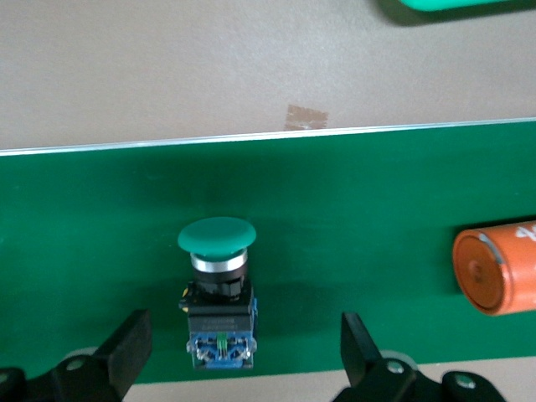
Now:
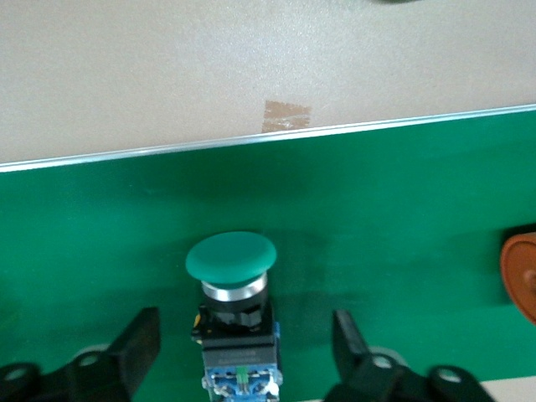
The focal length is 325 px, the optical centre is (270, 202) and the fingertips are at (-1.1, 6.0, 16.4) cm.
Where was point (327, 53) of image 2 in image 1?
[344, 66]
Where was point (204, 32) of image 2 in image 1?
[239, 42]
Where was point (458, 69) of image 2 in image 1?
[458, 86]
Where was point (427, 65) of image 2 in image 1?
[431, 81]
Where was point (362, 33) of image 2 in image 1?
[376, 51]
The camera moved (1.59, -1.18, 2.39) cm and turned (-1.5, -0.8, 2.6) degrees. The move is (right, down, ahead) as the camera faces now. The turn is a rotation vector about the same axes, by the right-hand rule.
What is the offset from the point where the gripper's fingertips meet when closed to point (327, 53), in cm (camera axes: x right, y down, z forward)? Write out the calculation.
Match in image 1: (344, 66)
Lens distortion: small, but the point shifts too little to triangulate reliably
Estimated depth: about 19.7 cm
Right of the camera = (x - centre x) * depth / focal length = (327 - 270) * 19.7 / 325 = 3.5 cm
Down from the camera = (y - centre y) * depth / focal length = (53 - 202) * 19.7 / 325 = -9.0 cm
Offset = (right, down, depth) - fingertips = (3.5, -9.0, 19.7) - (-1.1, 6.0, 16.4) = (4.6, -15.0, 3.3) cm
Is that point where the fingertips would close? no
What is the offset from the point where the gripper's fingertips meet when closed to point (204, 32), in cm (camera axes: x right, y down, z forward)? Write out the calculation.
Match in image 1: (239, 42)
Lens distortion: small
With the camera's turn undone = (239, 42) rotated by (1.5, 0.8, -2.6) degrees = (236, 33)
Shift in x = 236 - 204 = 32 px
Pixels from centre = 236 - 270 = -34 px
Depth = (focal length * move right - pixels from centre * move ahead) / shift = (325 * 1.59 - (-34) * 2.39) / 32 = (516.75 - (-81.26)) / 32 = 598.01 / 32 = 18.7 cm
Right of the camera = (x - centre x) * depth / focal length = (204 - 270) * 18.7 / 325 = -3.8 cm
Down from the camera = (y - centre y) * depth / focal length = (32 - 202) * 18.7 / 325 = -9.8 cm
Offset = (right, down, depth) - fingertips = (-3.8, -9.8, 18.7) - (-1.1, 6.0, 16.4) = (-2.7, -15.8, 2.3) cm
Is that point where the fingertips would close? no
